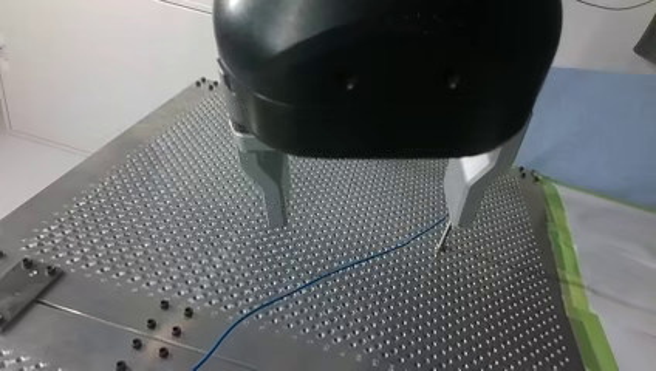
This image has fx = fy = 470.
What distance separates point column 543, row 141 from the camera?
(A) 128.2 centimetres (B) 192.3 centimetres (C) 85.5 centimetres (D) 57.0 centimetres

(A) 128.2 centimetres

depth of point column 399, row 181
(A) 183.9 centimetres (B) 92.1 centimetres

(B) 92.1 centimetres

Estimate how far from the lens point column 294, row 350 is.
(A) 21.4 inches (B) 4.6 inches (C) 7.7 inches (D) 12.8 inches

(A) 21.4 inches

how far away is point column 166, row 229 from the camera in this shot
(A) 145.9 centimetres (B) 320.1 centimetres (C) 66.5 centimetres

(C) 66.5 centimetres

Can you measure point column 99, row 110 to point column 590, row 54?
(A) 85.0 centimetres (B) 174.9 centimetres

(B) 174.9 centimetres

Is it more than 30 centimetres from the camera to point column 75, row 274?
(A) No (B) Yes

(B) Yes

